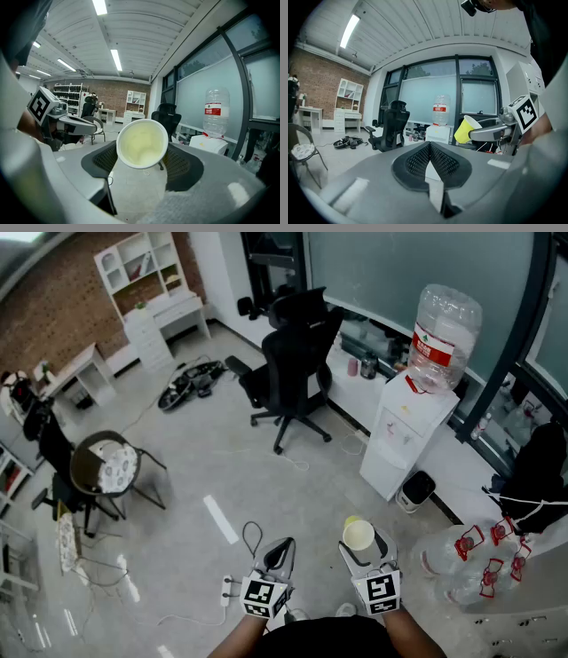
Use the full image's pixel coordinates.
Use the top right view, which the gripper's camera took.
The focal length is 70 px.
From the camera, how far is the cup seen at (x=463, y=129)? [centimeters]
Maybe 17.2 cm.
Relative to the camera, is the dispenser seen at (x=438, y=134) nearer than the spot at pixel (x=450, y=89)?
yes
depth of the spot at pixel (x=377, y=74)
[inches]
That's 81.1 in.
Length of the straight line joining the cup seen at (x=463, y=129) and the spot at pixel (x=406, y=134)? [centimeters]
Best guess: 169.6 cm.
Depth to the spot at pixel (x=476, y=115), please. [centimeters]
About 109.0 cm.
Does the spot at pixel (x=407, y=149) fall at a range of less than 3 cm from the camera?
no
